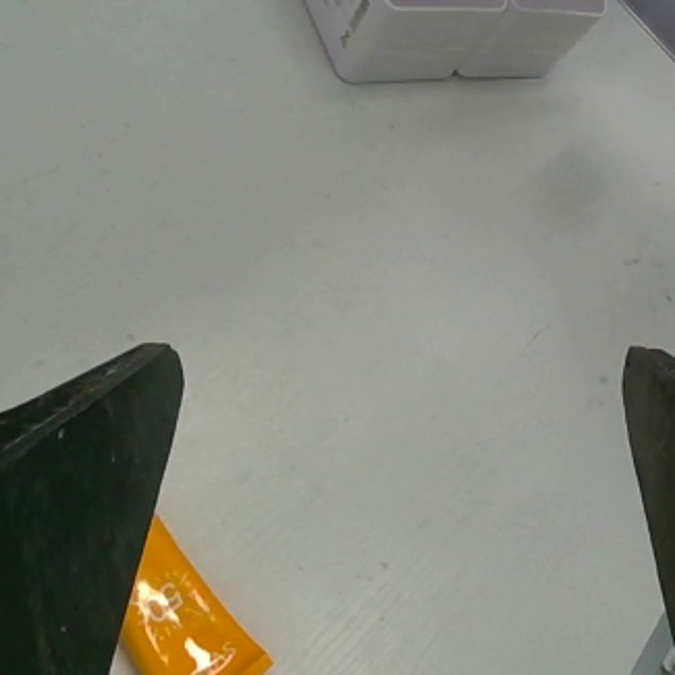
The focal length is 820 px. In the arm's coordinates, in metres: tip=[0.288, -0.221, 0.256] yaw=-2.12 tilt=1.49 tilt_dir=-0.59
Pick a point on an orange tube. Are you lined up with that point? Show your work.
Orange tube: at (196, 655)
Where the gripper would land if lowered vertically: (148, 601)
Offset right in the picture ≈ 0.021 m
Offset up in the picture ≈ -0.017 m
Picture right, in the arm's axes = (cos(yaw), sin(yaw)) = (cos(-2.12), sin(-2.12)) = (-0.522, -0.853)
Picture up, in the arm's axes = (-sin(yaw), cos(yaw)) = (0.853, -0.522)
Move = offset right × picture right + offset up × picture up = 0.021 × (-0.522, -0.853) + (-0.017) × (0.853, -0.522) = (-0.025, -0.009) m
Target = tip + move = (0.288, -0.221) + (-0.025, -0.009) = (0.263, -0.230) m
Length of the move = √((-0.025)² + (-0.009)²) = 0.027 m
Lined up (within 0.02 m)? 0.027 ≥ 0.02, so no
